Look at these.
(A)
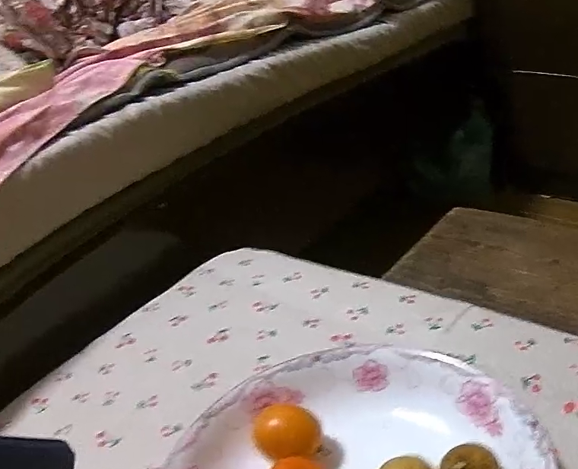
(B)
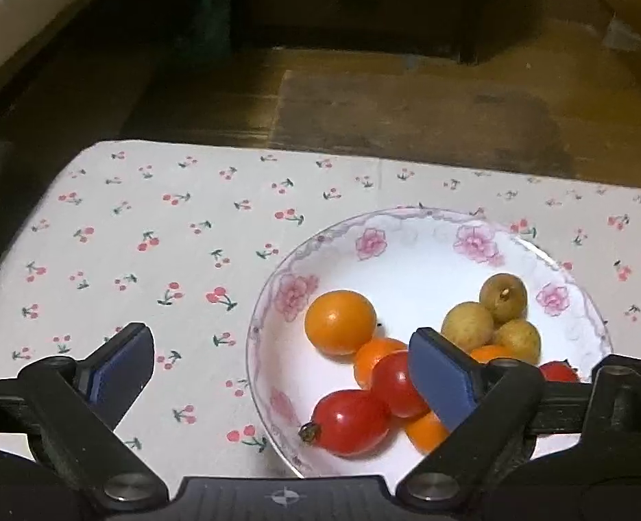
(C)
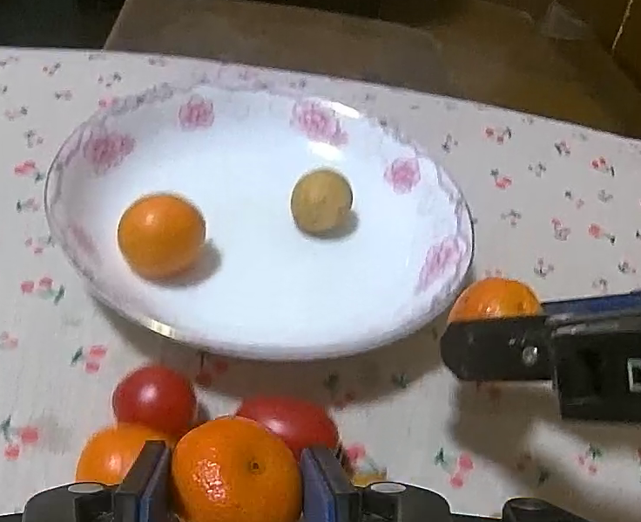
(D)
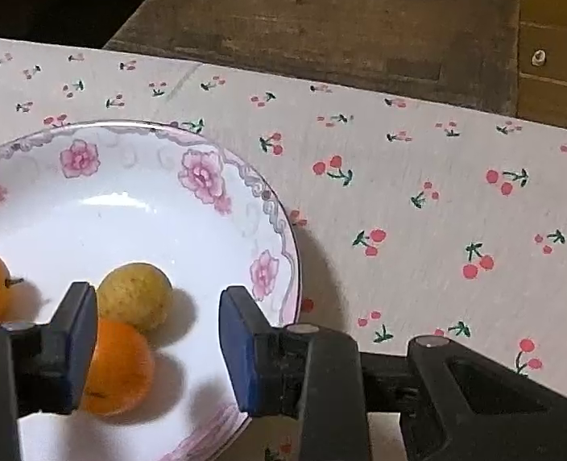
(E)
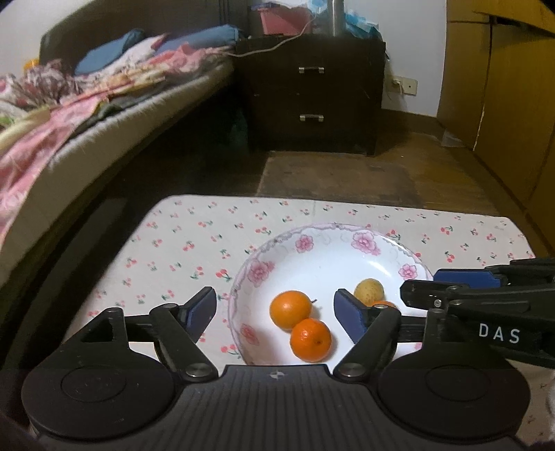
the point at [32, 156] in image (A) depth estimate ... 0.425 metres
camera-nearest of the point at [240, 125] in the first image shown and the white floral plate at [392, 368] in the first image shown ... The white floral plate at [392, 368] in the first image shown
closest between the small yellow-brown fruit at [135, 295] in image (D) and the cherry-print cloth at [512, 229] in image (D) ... The small yellow-brown fruit
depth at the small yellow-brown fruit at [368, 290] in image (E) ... 0.211 metres
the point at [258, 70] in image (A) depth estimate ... 0.590 metres
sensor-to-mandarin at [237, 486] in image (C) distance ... 0.134 metres
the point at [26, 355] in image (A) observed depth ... 0.416 metres
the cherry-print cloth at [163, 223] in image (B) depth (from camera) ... 0.330 metres
